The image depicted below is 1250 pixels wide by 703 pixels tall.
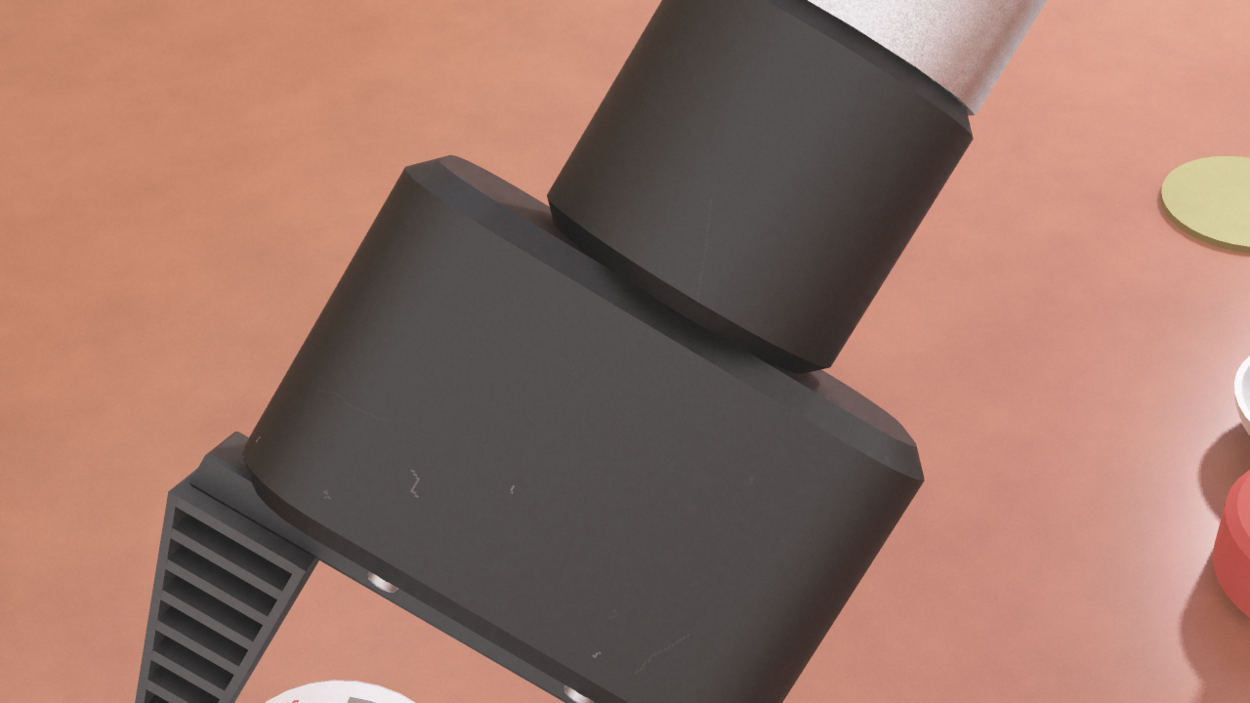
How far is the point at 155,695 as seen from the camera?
0.28 metres

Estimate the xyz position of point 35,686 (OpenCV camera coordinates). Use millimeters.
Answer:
(-234, 133, 693)

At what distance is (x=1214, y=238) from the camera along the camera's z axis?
90.0 centimetres

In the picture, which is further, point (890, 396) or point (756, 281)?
point (890, 396)

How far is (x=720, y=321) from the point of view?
24.8 cm

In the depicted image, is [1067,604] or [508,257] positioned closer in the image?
[508,257]

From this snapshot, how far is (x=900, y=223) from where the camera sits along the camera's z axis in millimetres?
255

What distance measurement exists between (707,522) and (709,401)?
0.02 metres

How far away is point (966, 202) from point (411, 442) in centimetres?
72.4

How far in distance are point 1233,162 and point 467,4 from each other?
48.2cm

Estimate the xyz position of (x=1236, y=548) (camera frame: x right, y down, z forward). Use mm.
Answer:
(243, 78, 695)

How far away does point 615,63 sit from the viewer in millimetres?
1061

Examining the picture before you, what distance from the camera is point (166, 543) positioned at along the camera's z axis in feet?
0.86

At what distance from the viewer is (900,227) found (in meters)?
0.26

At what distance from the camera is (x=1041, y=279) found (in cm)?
88.3

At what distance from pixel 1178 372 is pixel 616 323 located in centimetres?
63.3

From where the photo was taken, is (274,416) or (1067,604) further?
(1067,604)

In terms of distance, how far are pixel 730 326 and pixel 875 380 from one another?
1.925 feet

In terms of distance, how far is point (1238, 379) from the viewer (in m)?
0.78

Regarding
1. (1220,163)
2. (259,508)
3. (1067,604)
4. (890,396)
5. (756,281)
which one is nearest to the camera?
(756,281)

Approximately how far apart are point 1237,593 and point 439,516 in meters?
0.53

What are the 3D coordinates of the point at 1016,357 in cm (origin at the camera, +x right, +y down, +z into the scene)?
(18.7, 0.3, 83.6)

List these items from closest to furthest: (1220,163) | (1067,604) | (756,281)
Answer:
1. (756,281)
2. (1067,604)
3. (1220,163)
